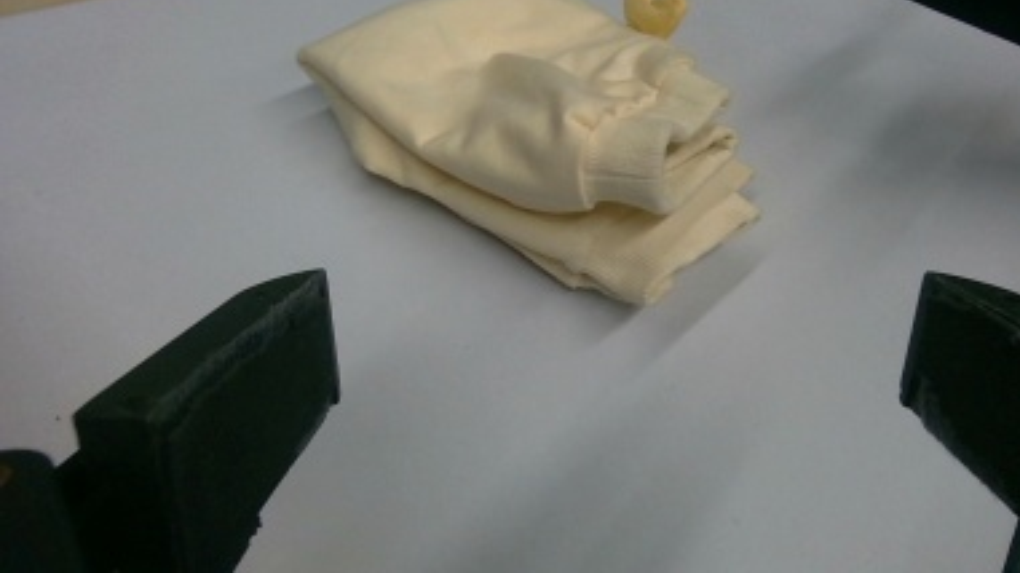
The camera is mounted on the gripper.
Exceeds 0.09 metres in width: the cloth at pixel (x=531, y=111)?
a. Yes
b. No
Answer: a. Yes
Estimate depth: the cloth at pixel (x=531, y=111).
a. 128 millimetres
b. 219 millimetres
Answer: b. 219 millimetres
